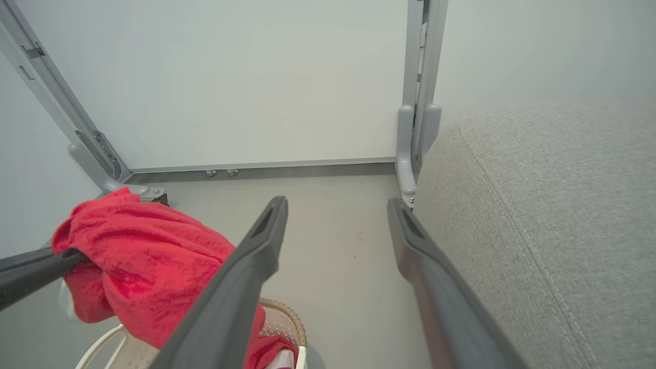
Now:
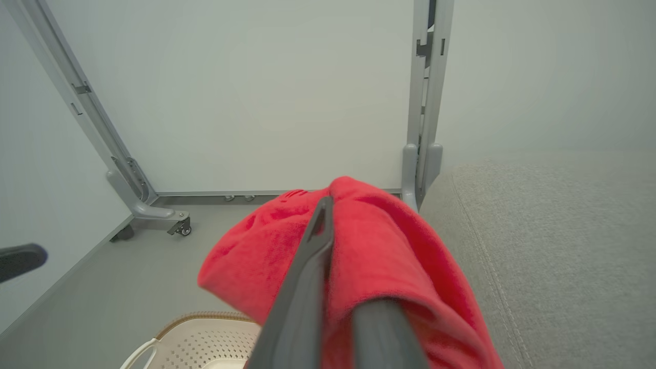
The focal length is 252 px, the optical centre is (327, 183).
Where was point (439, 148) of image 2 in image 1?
[438, 110]
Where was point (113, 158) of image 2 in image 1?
[77, 132]
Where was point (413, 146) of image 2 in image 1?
[409, 108]
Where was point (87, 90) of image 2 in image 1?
[40, 53]
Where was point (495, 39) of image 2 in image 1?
out of view
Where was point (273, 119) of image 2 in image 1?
[254, 80]
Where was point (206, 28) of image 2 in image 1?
out of view
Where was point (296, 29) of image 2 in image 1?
out of view
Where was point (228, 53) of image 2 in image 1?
[197, 0]
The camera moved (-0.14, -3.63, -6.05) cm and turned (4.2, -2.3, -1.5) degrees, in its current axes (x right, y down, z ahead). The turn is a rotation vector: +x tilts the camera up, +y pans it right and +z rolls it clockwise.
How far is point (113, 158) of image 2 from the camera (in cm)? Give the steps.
In image 1: (77, 132)
Lens distortion: too large to triangulate
Depth: about 81.6 cm
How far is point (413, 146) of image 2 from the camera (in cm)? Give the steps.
In image 1: (409, 108)
Lens distortion: small
Corrected for the turn = (409, 108) rotated by (-4.2, 2.3, 1.5) degrees = (420, 129)
Shift in y = 129 - 146 = -17 px
Pixels from centre = 129 - 183 = -54 px
Depth = (focal length * move down - pixels from centre * move ahead) / shift = (252 * (-3.63) - (-54) * (-6.05)) / (-17) = (-914.76 - 326.7) / (-17) = -1241.46 / (-17) = 73.0 cm
